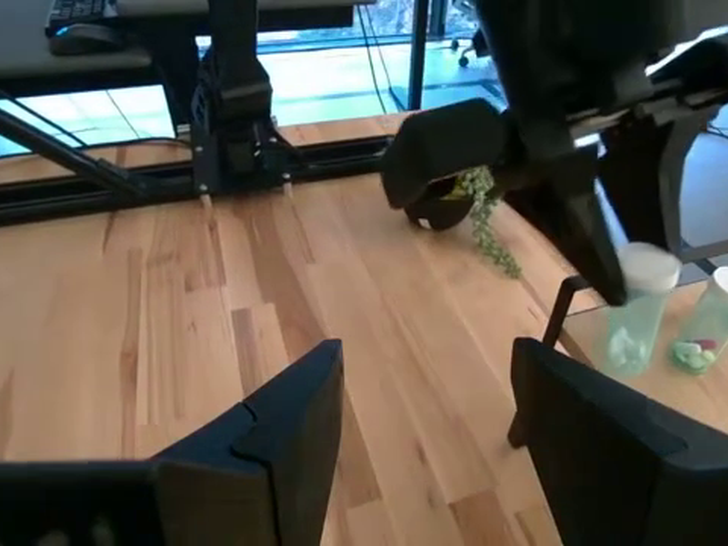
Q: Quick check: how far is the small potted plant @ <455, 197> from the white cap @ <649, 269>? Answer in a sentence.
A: As the crow flies, the small potted plant @ <455, 197> to the white cap @ <649, 269> is 0.375 m.
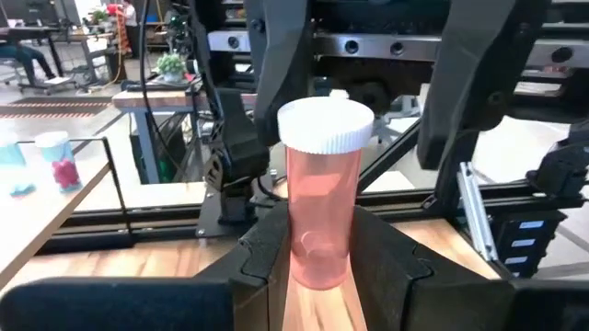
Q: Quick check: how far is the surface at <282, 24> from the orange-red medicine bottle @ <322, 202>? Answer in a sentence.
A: As the crow flies, the surface at <282, 24> to the orange-red medicine bottle @ <322, 202> is 0.076 m.
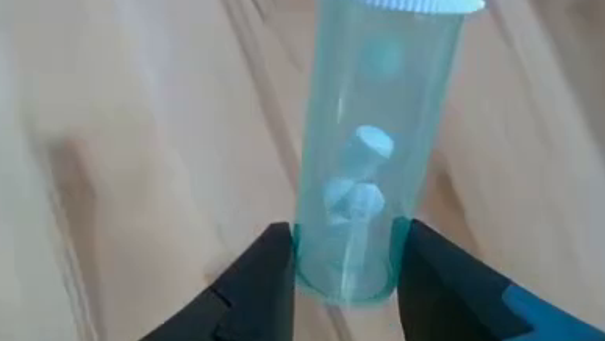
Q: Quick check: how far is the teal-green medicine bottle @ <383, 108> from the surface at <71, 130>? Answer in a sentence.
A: As the crow flies, the teal-green medicine bottle @ <383, 108> to the surface at <71, 130> is 0.138 m.
